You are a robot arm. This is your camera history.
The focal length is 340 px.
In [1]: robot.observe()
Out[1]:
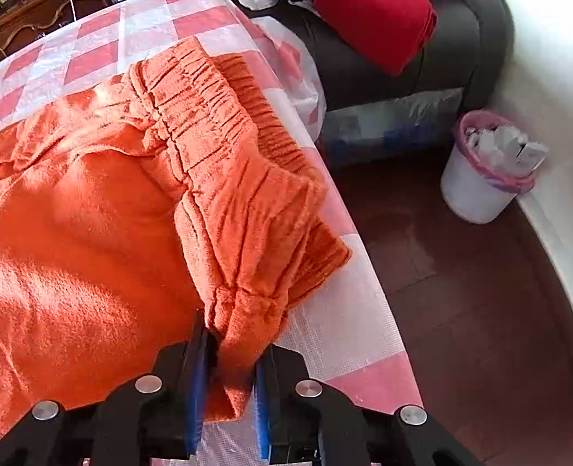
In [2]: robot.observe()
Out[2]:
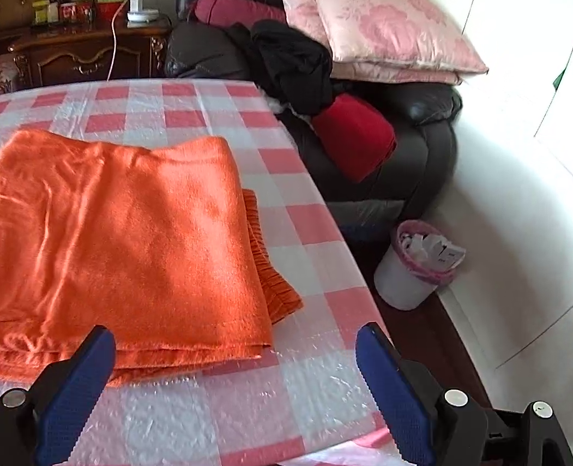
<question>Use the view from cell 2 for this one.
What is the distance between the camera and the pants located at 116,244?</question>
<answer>~248mm</answer>
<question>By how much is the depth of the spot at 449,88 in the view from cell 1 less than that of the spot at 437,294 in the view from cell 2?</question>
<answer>463mm</answer>
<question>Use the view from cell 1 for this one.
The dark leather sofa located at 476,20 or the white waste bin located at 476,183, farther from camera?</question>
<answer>the white waste bin</answer>
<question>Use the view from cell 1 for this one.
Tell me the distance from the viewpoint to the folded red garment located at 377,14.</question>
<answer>~462mm</answer>
